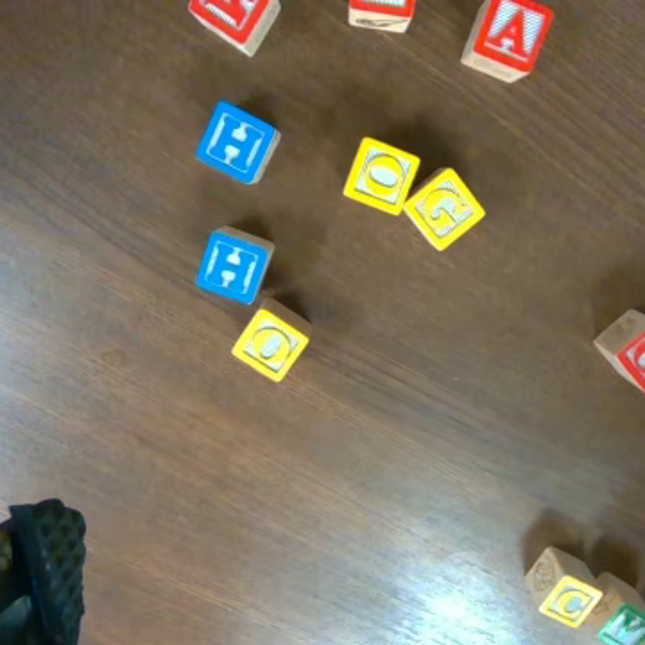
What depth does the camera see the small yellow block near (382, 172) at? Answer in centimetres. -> 28.7
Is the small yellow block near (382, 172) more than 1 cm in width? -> yes
